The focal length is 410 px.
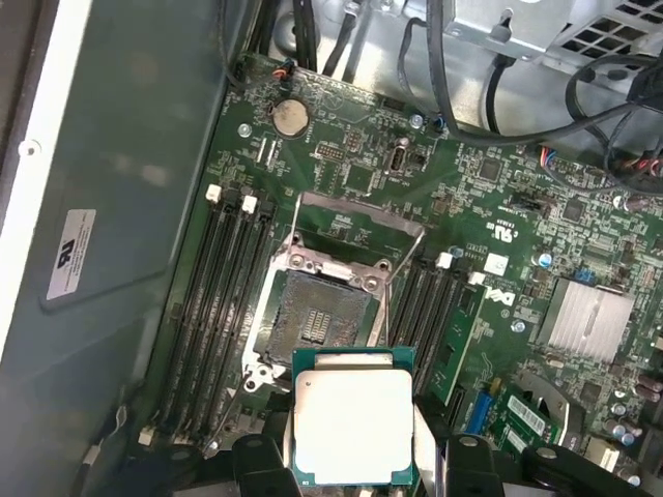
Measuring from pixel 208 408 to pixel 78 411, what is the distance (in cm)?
8.6

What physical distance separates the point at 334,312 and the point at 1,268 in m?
0.176

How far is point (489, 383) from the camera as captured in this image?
260 millimetres

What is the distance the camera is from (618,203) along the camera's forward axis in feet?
0.831

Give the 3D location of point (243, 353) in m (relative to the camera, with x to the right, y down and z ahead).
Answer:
(-0.054, 0.062, 0.252)

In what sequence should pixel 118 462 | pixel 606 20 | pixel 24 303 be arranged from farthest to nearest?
pixel 118 462 > pixel 606 20 > pixel 24 303

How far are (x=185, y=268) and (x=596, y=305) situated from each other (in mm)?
249

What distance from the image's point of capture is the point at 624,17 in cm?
20.7

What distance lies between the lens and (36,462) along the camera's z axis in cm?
15.4

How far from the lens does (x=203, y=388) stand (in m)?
0.251

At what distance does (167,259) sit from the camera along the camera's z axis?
233 millimetres

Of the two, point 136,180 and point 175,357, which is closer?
point 136,180

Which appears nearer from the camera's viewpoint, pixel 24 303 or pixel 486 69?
pixel 24 303

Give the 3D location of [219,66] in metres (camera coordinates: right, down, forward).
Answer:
(-0.061, -0.101, 0.220)

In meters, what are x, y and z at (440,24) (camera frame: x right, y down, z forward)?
(0.046, -0.097, 0.171)

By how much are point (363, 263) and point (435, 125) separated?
9.0cm

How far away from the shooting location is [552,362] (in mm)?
258

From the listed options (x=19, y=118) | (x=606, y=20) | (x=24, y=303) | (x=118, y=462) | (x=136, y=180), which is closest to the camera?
(x=19, y=118)

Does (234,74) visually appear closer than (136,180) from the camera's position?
No

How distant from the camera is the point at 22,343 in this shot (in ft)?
0.401

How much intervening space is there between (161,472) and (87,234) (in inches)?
3.43

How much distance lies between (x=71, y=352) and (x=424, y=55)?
0.247 meters

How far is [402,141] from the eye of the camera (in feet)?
0.768
